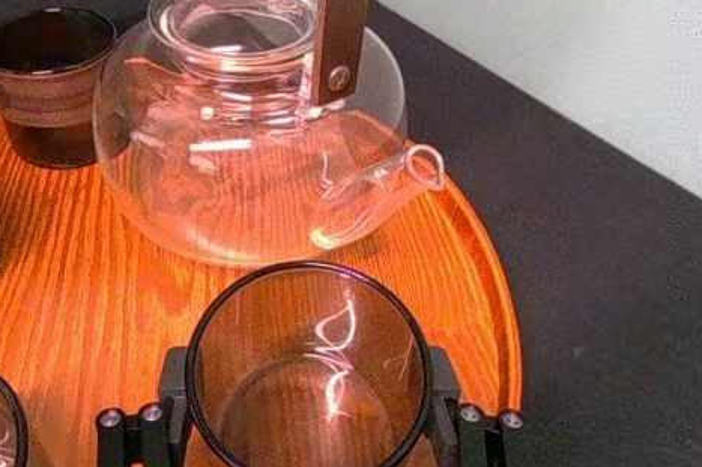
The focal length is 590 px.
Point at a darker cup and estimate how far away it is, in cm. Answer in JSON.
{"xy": [50, 101], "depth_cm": 28.3}
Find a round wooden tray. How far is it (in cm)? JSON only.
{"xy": [83, 308], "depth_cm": 24.8}
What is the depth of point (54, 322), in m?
0.243
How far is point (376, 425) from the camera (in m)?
0.196
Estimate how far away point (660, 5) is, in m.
0.296
